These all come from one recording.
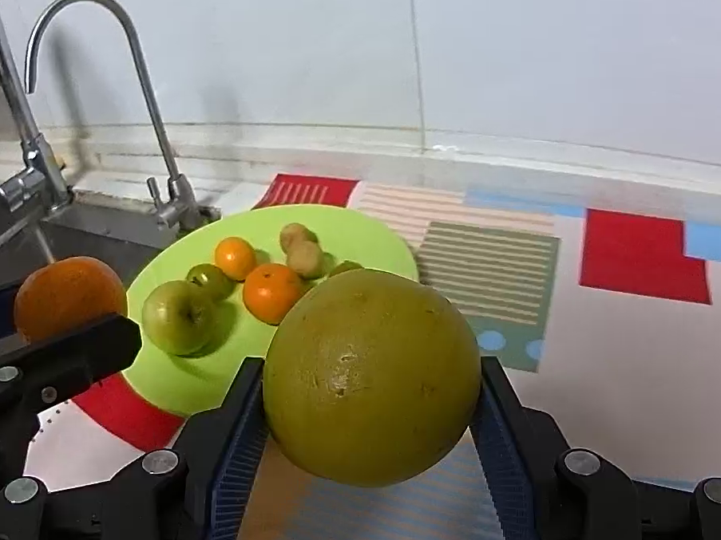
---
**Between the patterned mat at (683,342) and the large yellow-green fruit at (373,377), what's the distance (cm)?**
27.5 centimetres

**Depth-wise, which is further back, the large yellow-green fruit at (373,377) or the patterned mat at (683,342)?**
The patterned mat

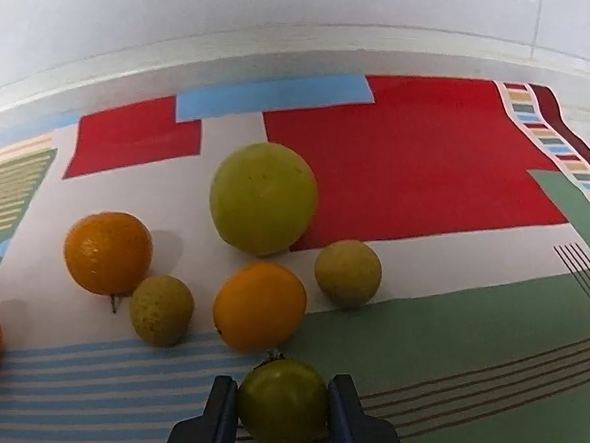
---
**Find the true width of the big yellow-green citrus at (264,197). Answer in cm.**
4.8 centimetres

